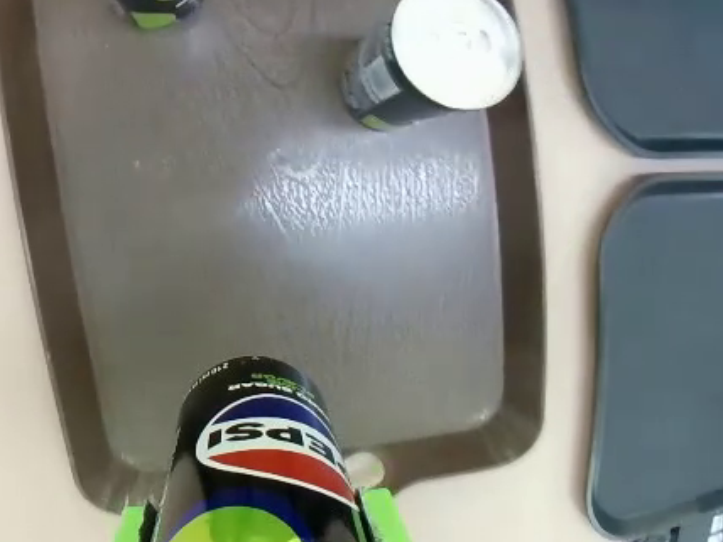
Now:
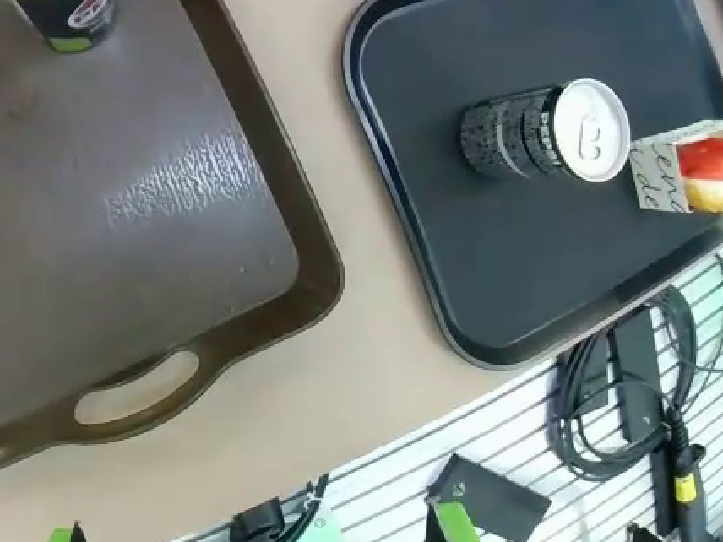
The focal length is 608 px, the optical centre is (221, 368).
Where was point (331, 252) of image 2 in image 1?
[534, 408]
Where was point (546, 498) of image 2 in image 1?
out of view
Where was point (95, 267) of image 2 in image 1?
[317, 350]
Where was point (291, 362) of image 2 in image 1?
[454, 488]
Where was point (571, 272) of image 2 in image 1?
[694, 470]
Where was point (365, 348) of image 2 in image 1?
[518, 493]
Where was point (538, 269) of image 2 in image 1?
[672, 461]
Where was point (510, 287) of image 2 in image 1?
[647, 472]
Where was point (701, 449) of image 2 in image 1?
out of view
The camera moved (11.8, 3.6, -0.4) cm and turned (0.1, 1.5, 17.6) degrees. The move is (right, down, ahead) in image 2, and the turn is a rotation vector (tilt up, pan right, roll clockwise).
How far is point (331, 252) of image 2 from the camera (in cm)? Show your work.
In image 1: (534, 408)
Lens distortion: too large to triangulate
Depth by eye ≈ 35.3 cm
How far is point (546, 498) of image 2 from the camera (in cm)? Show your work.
In image 1: out of view, so can't triangulate
Depth by eye ≈ 62.0 cm
